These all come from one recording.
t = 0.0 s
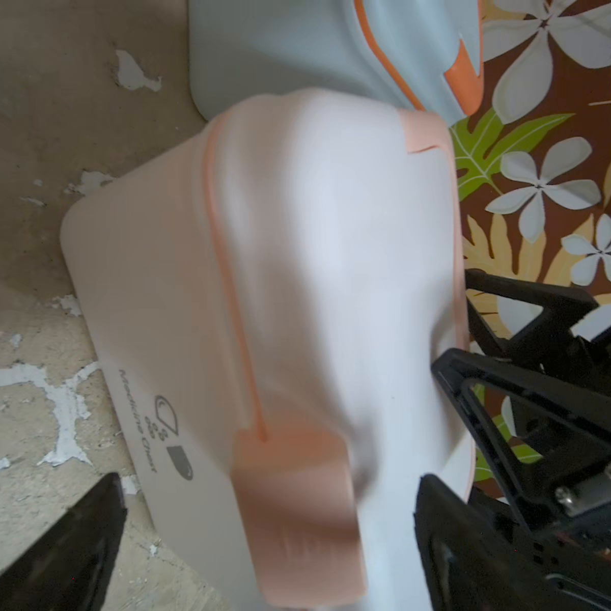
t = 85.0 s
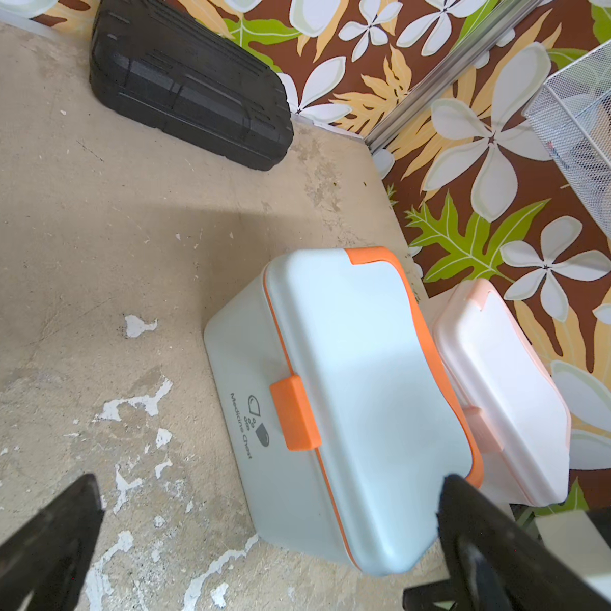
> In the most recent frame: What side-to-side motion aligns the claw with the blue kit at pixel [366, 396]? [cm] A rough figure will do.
right: 7
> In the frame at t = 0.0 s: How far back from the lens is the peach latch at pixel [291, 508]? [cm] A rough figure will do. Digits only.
10
